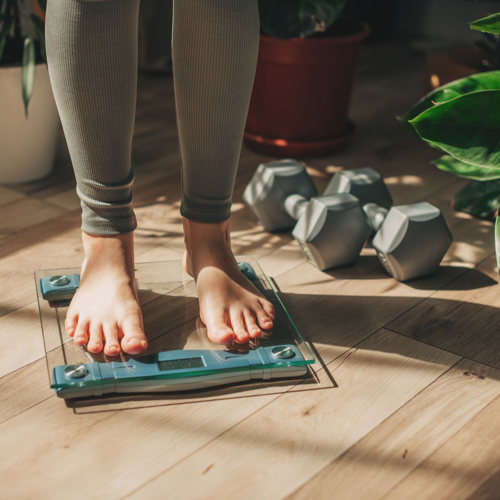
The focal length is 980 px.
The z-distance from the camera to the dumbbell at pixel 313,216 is 1203 mm.
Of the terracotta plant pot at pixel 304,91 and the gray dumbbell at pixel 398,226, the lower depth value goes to the gray dumbbell.
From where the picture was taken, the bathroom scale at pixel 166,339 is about 1050 mm away.
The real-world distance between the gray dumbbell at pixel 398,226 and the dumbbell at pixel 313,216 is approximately 105 mm.
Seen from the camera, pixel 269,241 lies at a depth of 1313 mm.
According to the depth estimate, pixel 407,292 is 1188 mm from the camera.
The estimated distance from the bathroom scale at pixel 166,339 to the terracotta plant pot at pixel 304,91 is 671 mm.
